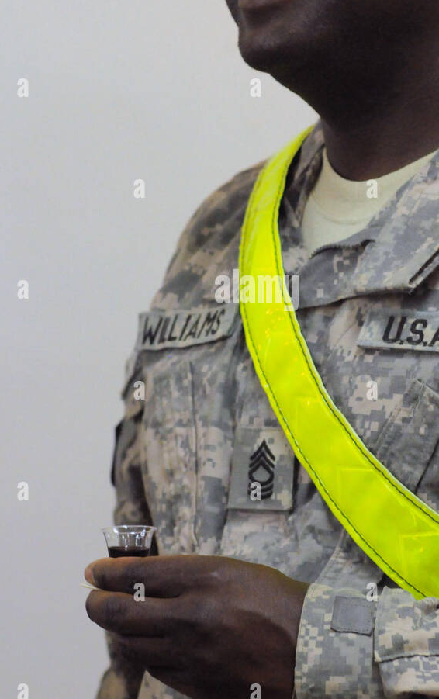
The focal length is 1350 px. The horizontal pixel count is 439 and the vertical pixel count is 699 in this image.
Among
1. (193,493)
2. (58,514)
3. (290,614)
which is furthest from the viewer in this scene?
(58,514)

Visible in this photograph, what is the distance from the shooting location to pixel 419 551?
1.08 meters

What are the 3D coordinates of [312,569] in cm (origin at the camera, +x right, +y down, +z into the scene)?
(8, 19, 114)

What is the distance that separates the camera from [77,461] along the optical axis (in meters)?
2.03

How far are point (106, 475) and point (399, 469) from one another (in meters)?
0.97

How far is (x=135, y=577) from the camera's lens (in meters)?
1.05

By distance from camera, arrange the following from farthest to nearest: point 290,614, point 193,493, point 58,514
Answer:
point 58,514 → point 193,493 → point 290,614

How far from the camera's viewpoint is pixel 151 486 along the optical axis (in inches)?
52.1

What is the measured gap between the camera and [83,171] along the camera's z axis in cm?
204

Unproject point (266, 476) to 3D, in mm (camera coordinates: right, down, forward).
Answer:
(42, 113, 1205)

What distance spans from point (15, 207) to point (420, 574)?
3.71 ft

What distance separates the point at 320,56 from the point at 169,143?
840mm

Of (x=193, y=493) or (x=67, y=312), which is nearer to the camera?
(x=193, y=493)

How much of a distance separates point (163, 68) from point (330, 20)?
88 cm

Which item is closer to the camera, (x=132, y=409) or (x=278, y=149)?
(x=132, y=409)

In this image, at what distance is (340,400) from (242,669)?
0.25 meters

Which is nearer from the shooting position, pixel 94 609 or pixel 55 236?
pixel 94 609

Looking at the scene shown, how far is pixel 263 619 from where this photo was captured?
104 cm

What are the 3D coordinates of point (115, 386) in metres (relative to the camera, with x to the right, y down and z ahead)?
(-0.15, 0.06, 2.03)

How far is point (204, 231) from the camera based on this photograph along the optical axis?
145 centimetres

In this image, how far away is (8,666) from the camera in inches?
78.9

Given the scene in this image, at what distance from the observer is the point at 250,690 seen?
1048 millimetres

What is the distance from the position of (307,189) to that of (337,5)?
23 centimetres
